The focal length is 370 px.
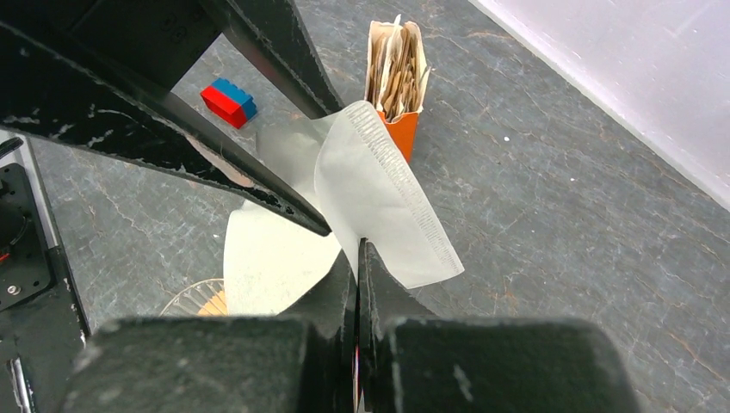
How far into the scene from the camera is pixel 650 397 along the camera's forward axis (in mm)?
367

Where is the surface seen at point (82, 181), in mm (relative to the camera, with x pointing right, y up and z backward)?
(-371, 35, -487)

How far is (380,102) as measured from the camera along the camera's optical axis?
14.63 inches

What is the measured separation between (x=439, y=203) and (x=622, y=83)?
31.9cm

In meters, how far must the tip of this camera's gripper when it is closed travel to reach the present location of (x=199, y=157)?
0.073

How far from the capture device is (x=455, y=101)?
536 mm

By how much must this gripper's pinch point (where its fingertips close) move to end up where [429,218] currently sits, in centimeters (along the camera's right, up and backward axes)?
(2.8, 1.3, -0.1)

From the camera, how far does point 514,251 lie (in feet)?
1.427

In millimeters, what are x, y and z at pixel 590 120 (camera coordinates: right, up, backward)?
(320, 123, -518)

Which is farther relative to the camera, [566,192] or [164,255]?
[566,192]

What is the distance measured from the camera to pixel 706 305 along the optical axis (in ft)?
1.328

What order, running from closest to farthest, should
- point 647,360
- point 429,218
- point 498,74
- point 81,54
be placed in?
point 81,54 < point 429,218 < point 647,360 < point 498,74

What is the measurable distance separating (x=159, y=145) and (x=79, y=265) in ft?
1.490

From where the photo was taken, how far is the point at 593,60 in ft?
1.747

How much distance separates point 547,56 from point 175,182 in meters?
0.573

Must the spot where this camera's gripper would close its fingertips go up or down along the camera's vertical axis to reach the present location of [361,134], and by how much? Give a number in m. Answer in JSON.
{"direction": "up", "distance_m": 0.041}

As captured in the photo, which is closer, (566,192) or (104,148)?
(104,148)

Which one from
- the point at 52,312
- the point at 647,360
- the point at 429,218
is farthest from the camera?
the point at 52,312

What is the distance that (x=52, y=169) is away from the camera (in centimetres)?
49.5

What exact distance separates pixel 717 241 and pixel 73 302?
0.749 metres

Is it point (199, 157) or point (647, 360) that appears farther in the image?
point (647, 360)

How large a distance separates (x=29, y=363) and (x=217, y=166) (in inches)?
17.85

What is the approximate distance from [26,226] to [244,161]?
1.665 ft

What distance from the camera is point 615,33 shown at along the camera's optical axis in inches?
19.39

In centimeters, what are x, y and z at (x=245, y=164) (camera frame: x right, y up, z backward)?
(-3.4, 1.2, -10.7)

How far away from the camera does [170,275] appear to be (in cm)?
42.8

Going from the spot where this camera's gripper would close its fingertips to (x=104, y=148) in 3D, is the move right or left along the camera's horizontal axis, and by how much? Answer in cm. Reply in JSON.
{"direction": "left", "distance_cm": 5.7}
